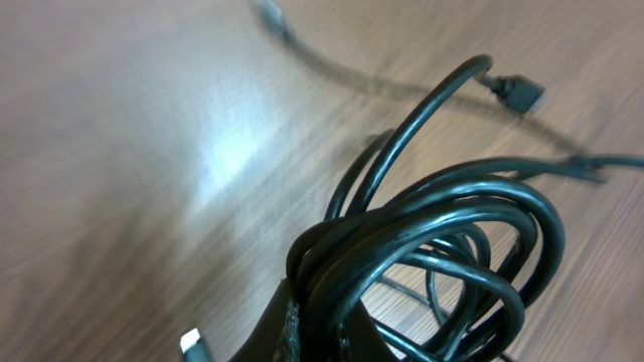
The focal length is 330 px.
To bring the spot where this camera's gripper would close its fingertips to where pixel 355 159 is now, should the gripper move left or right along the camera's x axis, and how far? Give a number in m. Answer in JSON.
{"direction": "right", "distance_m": 0.029}

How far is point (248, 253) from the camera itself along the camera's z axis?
0.243 meters

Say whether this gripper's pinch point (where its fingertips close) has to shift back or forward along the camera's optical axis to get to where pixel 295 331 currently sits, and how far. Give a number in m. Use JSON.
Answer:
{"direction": "back", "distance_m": 0.025}

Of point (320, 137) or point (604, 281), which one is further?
point (604, 281)

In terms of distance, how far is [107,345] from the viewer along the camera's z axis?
0.208 metres

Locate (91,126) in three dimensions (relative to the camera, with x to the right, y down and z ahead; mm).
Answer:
(-154, -37, 214)

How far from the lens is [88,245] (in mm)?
209

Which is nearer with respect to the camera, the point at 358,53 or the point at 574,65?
the point at 358,53

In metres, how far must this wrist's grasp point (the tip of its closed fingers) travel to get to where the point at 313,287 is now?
0.014

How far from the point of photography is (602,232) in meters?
0.390

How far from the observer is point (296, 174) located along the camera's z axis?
261mm

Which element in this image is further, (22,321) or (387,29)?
(387,29)

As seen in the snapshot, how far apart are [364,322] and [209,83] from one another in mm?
223

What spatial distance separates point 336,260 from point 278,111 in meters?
0.196

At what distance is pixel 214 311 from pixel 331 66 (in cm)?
21.4

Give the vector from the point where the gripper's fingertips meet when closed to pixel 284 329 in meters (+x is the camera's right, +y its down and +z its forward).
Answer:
(-0.007, -0.004, -0.031)

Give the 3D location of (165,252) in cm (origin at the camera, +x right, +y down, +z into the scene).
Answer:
(-10.8, 4.9, 22.4)

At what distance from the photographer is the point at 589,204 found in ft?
1.265

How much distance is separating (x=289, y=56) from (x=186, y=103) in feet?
0.295

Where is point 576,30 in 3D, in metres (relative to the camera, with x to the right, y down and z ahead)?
(0.315, -0.188, 0.403)

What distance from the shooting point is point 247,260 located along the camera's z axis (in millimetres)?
242

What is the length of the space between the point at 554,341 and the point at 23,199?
48.5cm

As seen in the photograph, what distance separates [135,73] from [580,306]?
19.43 inches

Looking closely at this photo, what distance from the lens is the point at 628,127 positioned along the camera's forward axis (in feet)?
1.397

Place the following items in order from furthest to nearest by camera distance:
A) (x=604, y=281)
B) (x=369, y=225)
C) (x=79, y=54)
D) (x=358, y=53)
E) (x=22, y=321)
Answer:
(x=604, y=281), (x=358, y=53), (x=79, y=54), (x=22, y=321), (x=369, y=225)

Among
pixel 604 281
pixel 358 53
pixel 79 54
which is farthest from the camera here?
pixel 604 281

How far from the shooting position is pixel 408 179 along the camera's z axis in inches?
11.72
